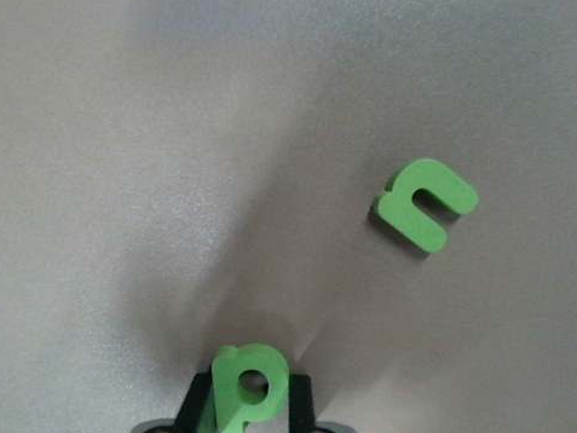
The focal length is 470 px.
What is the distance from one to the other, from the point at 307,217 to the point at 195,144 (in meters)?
0.041

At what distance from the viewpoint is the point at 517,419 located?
0.516 ft

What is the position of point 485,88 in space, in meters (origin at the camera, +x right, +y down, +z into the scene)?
(0.060, -0.039, 0.144)

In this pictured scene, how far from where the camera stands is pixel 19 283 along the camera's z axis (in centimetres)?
14.9

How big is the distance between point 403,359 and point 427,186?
2.30 inches

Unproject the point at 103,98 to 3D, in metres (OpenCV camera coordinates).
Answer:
(-0.056, -0.036, 0.143)

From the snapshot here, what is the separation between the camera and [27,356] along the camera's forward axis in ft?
0.499

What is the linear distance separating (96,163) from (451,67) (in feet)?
0.369

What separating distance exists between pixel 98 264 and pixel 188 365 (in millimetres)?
44

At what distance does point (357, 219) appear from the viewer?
0.488 feet

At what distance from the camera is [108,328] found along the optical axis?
5.96 inches

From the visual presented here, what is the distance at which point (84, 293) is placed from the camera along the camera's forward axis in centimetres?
15.0

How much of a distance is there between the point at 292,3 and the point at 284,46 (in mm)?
12

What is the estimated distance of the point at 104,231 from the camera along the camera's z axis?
148mm

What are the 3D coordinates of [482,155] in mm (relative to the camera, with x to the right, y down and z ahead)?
(60, -19, 147)

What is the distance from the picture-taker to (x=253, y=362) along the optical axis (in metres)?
0.145

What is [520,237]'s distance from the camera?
0.150 m

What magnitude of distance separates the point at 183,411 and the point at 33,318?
61 mm
